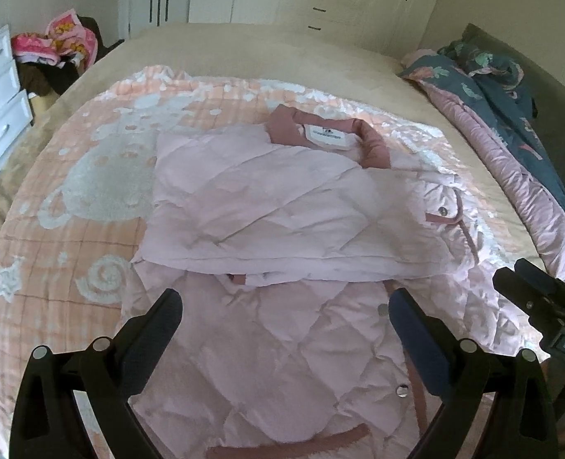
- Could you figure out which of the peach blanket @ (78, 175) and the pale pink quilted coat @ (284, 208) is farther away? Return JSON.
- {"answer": "peach blanket"}
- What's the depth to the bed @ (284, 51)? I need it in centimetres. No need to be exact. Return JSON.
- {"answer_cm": 84}
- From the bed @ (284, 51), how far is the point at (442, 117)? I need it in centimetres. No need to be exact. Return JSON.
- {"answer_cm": 70}
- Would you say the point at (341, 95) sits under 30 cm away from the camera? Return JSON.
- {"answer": false}
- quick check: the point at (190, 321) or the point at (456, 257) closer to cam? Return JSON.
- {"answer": "point at (190, 321)"}
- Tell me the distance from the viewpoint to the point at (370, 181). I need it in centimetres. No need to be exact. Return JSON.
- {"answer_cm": 31}
